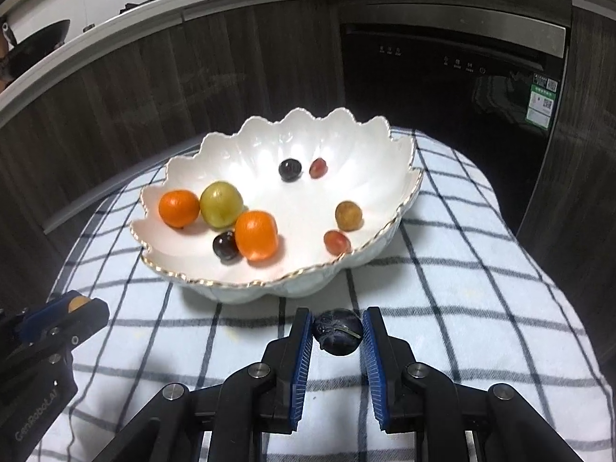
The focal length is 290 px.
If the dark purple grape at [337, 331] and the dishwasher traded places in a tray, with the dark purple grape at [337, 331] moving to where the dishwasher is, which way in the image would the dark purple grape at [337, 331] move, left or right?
Right.
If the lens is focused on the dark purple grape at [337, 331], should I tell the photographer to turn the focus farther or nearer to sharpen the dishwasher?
Farther.
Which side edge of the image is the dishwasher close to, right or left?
Right.
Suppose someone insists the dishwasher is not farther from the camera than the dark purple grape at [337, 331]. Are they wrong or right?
Wrong.
